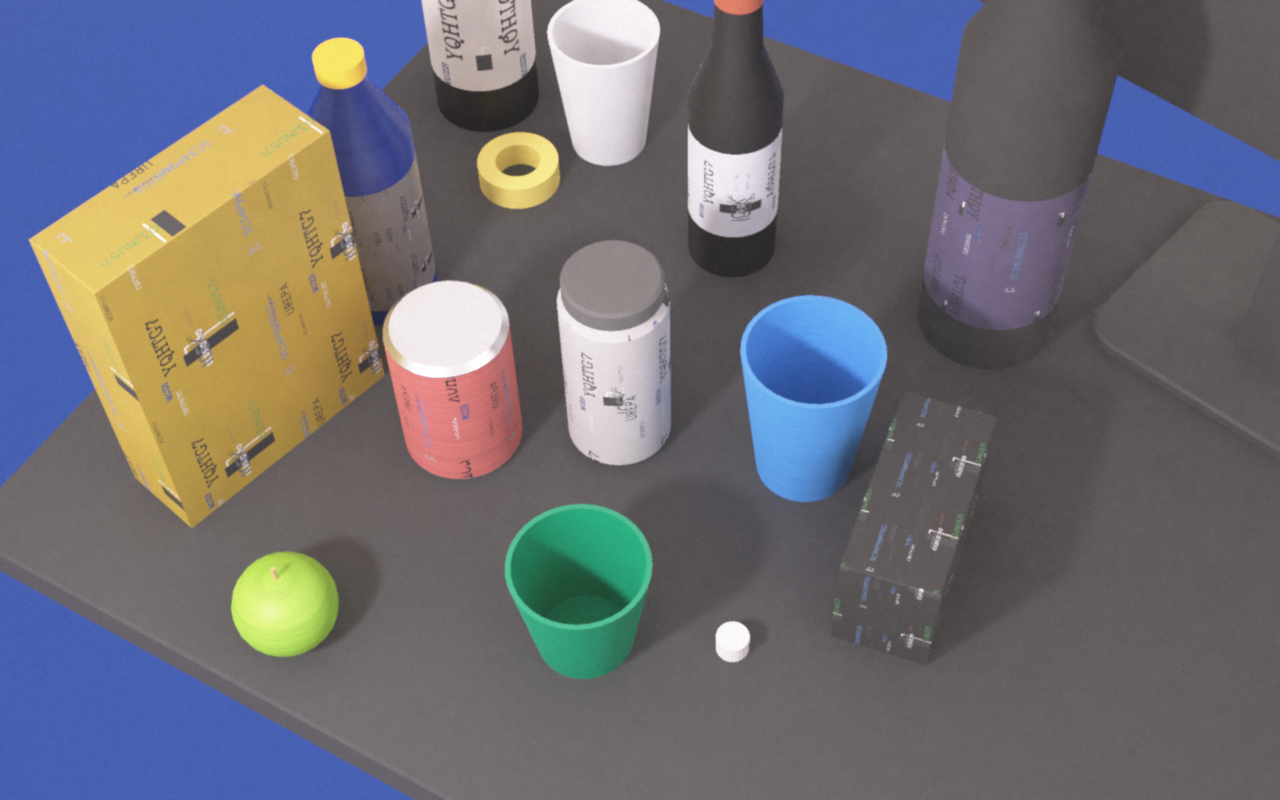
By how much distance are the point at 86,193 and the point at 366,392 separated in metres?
1.530

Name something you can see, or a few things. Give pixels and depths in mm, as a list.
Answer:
- box (218, 301): 950 mm
- cap (732, 641): 975 mm

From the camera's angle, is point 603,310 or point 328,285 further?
point 328,285

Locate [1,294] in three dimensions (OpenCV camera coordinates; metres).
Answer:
(-0.881, -0.146, 2.357)

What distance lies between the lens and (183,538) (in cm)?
104.2

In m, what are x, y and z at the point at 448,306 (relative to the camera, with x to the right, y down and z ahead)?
(-0.113, -0.055, 1.006)

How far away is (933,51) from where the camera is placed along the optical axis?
261.9 centimetres

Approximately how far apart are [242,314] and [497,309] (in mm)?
146

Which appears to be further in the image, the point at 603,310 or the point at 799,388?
the point at 799,388

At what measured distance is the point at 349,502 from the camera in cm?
105.5

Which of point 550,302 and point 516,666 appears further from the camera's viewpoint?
point 550,302

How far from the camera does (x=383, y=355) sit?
1.126 m

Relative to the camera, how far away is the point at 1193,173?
96.37 inches

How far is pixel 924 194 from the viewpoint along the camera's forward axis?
3.954 feet

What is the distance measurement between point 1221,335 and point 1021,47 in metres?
0.297

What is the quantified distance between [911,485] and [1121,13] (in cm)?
32.6

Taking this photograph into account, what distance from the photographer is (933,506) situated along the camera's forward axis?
0.952 metres

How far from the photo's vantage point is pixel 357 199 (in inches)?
41.23
